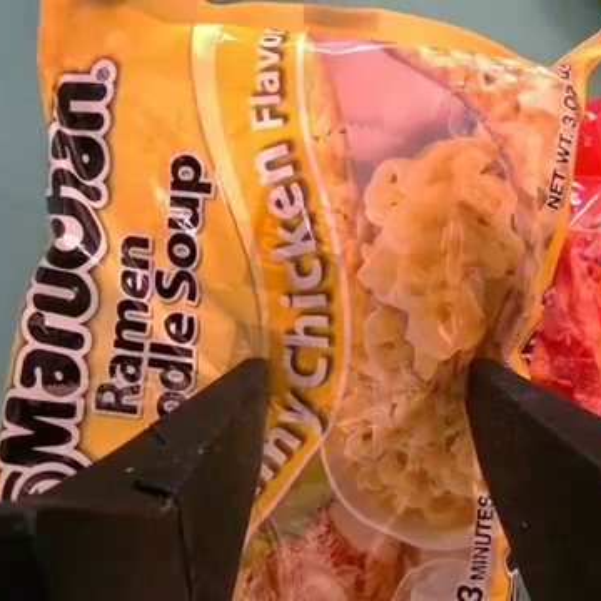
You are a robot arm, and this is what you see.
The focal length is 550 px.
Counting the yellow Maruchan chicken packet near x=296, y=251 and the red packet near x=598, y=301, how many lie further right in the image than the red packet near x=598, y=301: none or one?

none

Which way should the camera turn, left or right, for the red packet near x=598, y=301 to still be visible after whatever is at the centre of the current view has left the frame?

right

